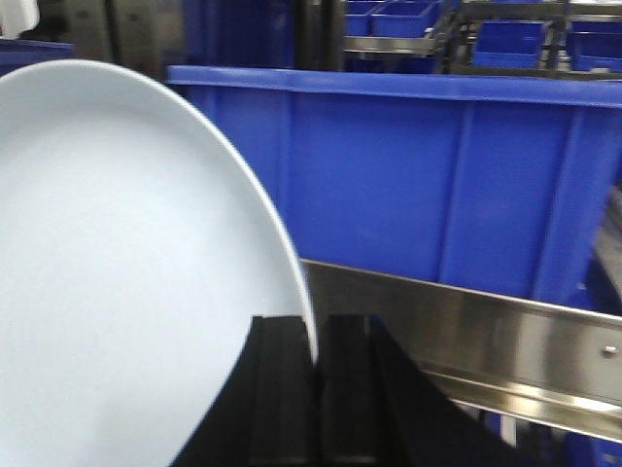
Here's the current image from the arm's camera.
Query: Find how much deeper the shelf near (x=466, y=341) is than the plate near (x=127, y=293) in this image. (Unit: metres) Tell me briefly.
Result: Depth difference is 0.195 m.
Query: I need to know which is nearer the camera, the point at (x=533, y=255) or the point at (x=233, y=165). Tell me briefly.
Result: Going with the point at (x=233, y=165).
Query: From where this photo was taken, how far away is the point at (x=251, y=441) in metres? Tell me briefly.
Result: Roughly 0.074 m from the viewpoint.
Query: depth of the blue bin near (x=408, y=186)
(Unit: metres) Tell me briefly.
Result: The depth is 0.343 m.
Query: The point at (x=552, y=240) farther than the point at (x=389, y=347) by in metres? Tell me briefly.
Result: By about 0.220 m.
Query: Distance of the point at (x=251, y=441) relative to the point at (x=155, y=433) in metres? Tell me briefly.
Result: The distance is about 0.097 m.
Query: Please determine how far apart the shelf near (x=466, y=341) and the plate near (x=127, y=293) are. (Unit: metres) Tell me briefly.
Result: Approximately 0.270 m.
